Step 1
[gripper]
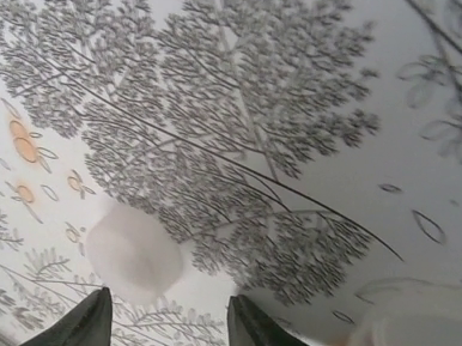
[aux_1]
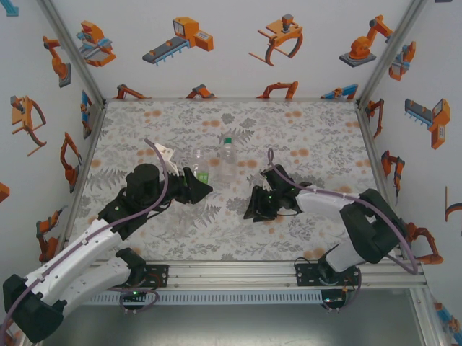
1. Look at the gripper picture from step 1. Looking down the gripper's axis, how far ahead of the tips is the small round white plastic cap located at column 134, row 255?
2.3 centimetres
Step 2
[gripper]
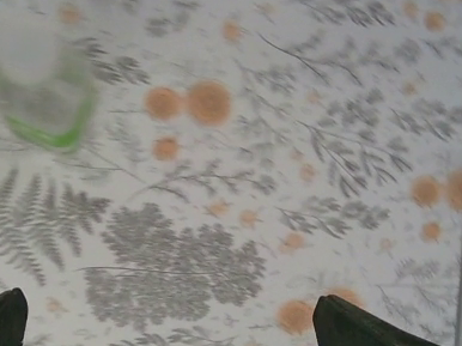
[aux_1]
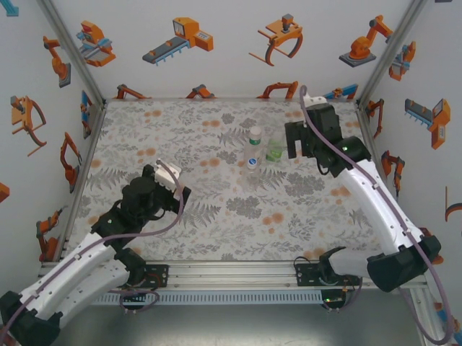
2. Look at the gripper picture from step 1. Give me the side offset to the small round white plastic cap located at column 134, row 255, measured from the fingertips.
left: 1.3 centimetres
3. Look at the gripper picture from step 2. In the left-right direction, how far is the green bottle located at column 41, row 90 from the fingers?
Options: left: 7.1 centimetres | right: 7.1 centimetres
left: 7.1 centimetres
